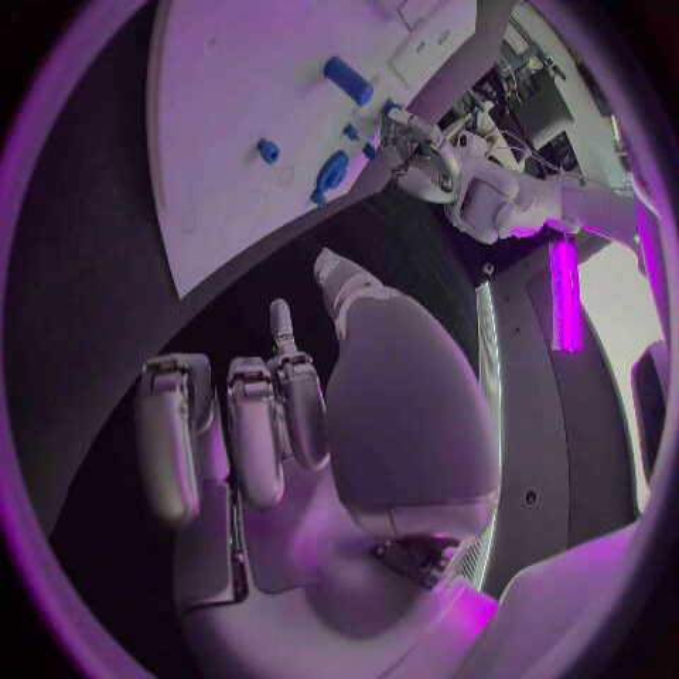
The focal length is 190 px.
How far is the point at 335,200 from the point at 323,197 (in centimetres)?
13.5

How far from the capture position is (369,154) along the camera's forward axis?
10.67 inches

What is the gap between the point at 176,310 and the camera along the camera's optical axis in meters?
0.18

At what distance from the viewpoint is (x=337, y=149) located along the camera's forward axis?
0.22m

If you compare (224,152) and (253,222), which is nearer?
(224,152)

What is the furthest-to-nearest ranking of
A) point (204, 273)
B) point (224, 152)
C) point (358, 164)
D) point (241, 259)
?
point (358, 164) → point (241, 259) → point (204, 273) → point (224, 152)

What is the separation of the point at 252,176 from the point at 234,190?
0.067 feet

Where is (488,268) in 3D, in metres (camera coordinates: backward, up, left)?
(-2.241, 0.858, -2.331)

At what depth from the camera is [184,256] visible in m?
0.14

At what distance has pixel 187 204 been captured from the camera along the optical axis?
0.331 feet

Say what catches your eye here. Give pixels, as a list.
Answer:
- board (241,99)

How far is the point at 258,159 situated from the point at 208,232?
0.233 ft

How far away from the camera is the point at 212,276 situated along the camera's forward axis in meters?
0.22

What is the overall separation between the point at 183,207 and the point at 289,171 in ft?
0.41

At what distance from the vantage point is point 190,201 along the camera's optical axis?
101mm

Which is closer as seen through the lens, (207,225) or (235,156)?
(235,156)

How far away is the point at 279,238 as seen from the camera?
12.29 inches

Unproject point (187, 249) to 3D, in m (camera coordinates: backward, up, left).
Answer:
(-0.135, 0.065, 0.133)
